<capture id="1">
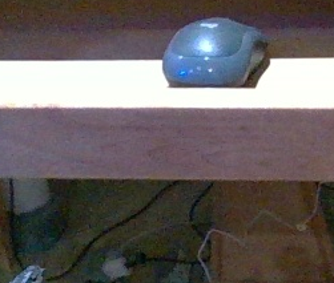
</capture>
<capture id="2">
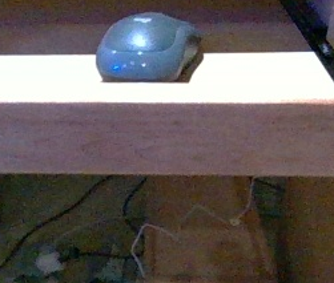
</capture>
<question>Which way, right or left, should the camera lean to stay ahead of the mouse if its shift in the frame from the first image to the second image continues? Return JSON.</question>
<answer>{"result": "left"}</answer>
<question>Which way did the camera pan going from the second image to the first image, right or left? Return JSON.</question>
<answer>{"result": "left"}</answer>
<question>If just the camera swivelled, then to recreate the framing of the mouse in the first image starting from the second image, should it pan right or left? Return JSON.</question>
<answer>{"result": "left"}</answer>
